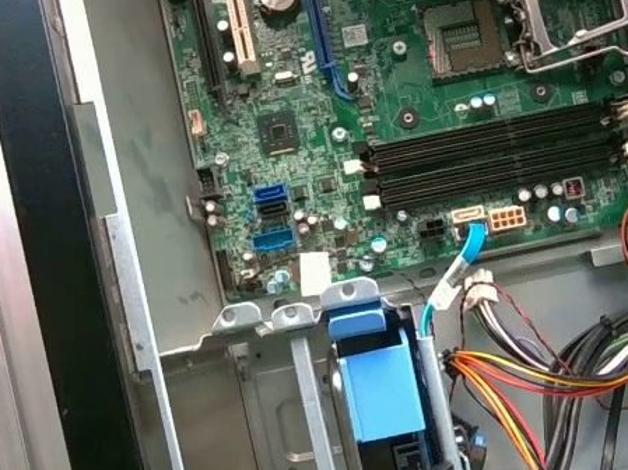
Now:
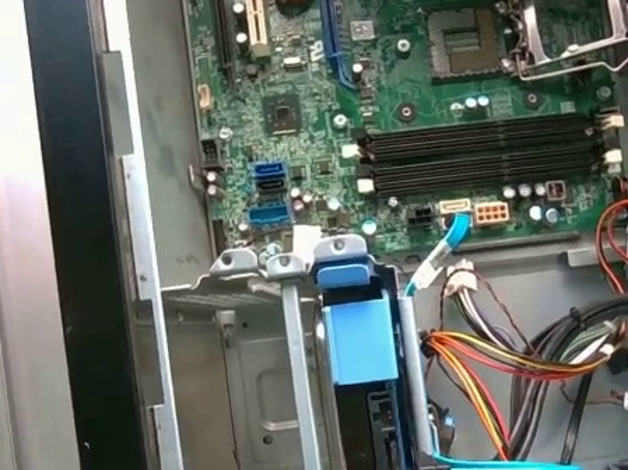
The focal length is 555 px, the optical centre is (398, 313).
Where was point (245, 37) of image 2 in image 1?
[232, 55]
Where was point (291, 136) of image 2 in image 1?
[290, 155]
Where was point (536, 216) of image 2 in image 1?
[555, 216]
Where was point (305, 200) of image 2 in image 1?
[310, 222]
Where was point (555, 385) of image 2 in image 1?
[590, 398]
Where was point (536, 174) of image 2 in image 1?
[551, 172]
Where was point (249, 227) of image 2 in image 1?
[254, 255]
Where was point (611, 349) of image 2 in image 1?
out of view
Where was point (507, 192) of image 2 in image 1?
[522, 194]
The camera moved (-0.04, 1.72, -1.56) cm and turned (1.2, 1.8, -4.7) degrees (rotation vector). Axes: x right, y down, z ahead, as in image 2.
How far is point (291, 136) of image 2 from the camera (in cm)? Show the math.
In image 1: (290, 155)
Lens distortion: small
Without the rotation = (290, 155) rotated by (-1.2, -1.8, 4.7) degrees = (285, 158)
Shift in y = 158 − 136 = 22 px
Pixels from centre = 158 − 313 = -155 px
Depth = (focal length × move down − pixels from centre × move ahead) ÷ shift = (555 × 1.72 − (-155) × (-1.56)) ÷ 22 = (954.6 − 241.8) ÷ 22 = 712.8 ÷ 22 = 32.4 cm
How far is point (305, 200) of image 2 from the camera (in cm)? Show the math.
In image 1: (310, 222)
Lens distortion: small
Without the rotation = (310, 222) rotated by (-1.2, -1.8, 4.7) degrees = (300, 226)
Shift in y = 226 − 200 = 26 px
Pixels from centre = 226 − 313 = -87 px
Depth = (focal length × move down − pixels from centre × move ahead) ÷ shift = (555 × 1.72 − (-87) × (-1.56)) ÷ 26 = (954.6 − 135.72) ÷ 26 = 818.88 ÷ 26 = 31.5 cm
